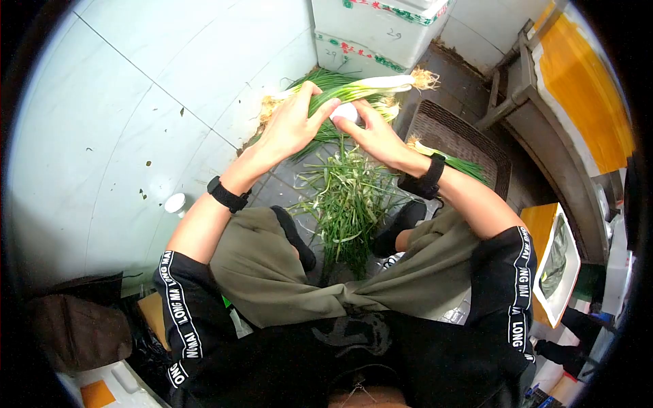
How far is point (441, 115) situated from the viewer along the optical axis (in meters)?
0.782

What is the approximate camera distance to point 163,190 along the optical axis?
0.515 m

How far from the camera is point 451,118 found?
78.1 centimetres

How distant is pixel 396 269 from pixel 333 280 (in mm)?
435

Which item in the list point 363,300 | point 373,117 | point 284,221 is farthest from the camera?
point 284,221

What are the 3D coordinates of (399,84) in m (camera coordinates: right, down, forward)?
(0.123, -0.196, 0.285)

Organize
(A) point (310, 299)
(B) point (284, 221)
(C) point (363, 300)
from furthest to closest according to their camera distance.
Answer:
(B) point (284, 221), (C) point (363, 300), (A) point (310, 299)

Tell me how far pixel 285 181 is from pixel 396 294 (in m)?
0.620

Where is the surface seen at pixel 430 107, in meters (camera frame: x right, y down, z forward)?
(0.474, -0.429, 0.770)

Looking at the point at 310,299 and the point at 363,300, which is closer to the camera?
the point at 310,299

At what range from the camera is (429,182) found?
28.8 centimetres

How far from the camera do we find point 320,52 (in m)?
0.793

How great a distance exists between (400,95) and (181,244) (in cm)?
102.4

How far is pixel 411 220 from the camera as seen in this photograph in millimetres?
818

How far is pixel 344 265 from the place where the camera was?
79.1 centimetres

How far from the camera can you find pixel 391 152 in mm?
286

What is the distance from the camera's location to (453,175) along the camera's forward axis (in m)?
0.261

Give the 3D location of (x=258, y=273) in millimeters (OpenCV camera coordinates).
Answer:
(-116, 124, 340)

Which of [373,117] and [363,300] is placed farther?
[363,300]

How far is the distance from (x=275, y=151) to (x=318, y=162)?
579 millimetres

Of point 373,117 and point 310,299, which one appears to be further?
point 310,299

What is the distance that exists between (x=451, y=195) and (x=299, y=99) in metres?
0.262

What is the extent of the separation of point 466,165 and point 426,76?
28.86 inches
